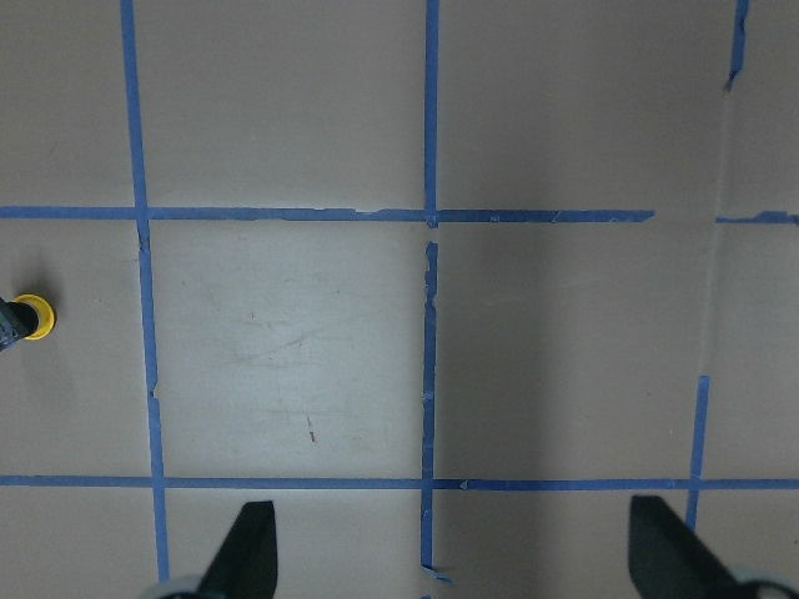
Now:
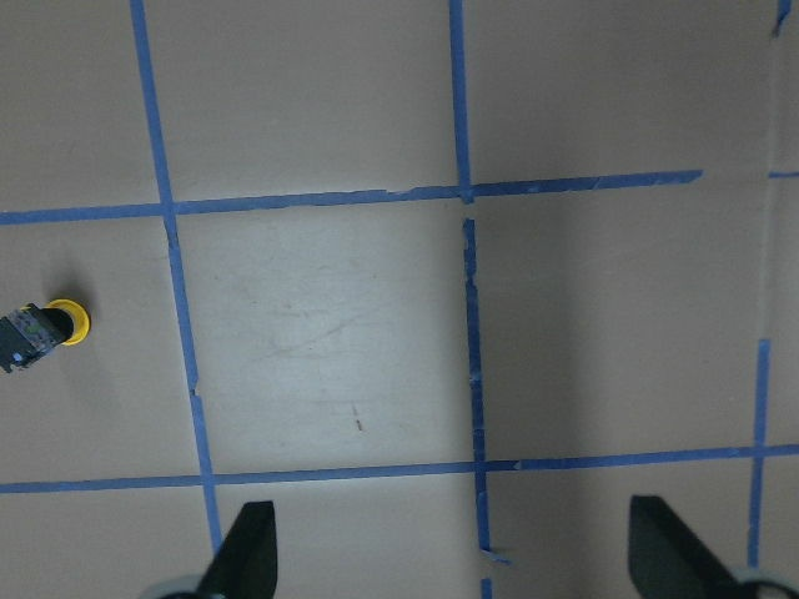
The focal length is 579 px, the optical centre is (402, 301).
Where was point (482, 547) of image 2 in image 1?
[424, 564]
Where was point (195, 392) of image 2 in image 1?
[153, 394]
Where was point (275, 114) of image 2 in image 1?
[252, 130]
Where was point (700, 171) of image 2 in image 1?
[653, 212]
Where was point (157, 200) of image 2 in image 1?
[132, 204]
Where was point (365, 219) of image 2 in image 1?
[332, 236]
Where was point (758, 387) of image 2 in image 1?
[697, 422]
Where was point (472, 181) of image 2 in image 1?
[437, 207]
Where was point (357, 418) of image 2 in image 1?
[311, 429]
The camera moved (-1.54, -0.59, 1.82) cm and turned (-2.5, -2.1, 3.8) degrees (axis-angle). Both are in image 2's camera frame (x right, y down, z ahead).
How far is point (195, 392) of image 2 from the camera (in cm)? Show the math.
Match in image 1: (153, 394)
Lens distortion: small
Corrected for the turn = (153, 394) rotated by (2.5, 2.1, -3.8) degrees = (185, 382)
Parallax in x = 185 - 195 = -10 px
Pixels from centre = 185 - 402 = -217 px
Depth = (focal length * move right - pixels from centre * move ahead) / parallax = (579 * (-1.54) - (-217) * 1.82) / (-10) = (-891.66 - (-394.94)) / (-10) = -496.72 / (-10) = 49.7 cm
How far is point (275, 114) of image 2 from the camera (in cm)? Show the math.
Match in image 1: (252, 130)
Lens distortion: small
Corrected for the turn = (252, 130) rotated by (2.5, 2.1, -3.8) degrees = (261, 114)
Parallax in x = 261 - 275 = -14 px
Pixels from centre = 261 - 402 = -141 px
Depth = (focal length * move right - pixels from centre * move ahead) / parallax = (579 * (-1.54) - (-141) * 1.82) / (-14) = (-891.66 - (-256.62)) / (-14) = -635.04 / (-14) = 45.4 cm
